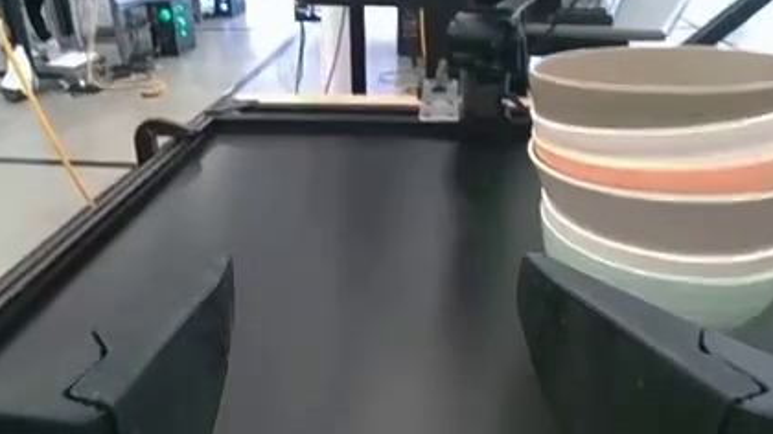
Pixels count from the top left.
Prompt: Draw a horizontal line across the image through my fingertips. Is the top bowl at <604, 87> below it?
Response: no

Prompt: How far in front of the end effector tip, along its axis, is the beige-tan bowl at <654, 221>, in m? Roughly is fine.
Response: 0.19 m

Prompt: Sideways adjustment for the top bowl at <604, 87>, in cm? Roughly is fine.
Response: 13 cm right

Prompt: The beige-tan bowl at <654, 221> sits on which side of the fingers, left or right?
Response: right

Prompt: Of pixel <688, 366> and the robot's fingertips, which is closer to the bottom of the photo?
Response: pixel <688, 366>

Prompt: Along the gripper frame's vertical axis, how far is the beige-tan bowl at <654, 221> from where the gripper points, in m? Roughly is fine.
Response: 0.07 m down

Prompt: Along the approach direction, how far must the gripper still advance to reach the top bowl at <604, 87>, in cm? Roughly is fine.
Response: 21 cm

